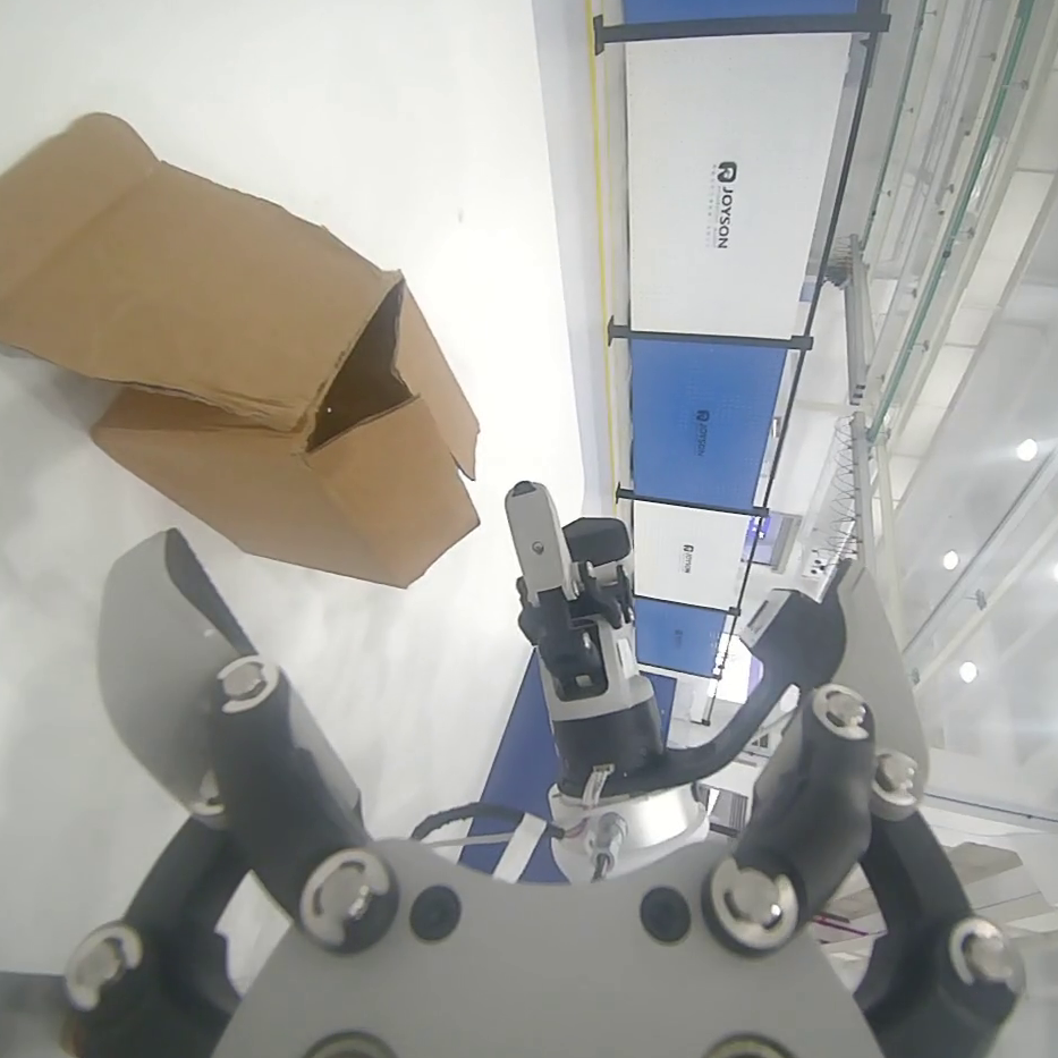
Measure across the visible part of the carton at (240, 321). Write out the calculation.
True span ≈ 9.8 cm
Endpoints: (135, 472), (310, 222)
Span in pixels = √((310 - 135)² + (472 - 222)²) = 305 px
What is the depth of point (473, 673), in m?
0.507
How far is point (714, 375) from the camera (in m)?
3.354
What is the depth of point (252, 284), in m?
0.152
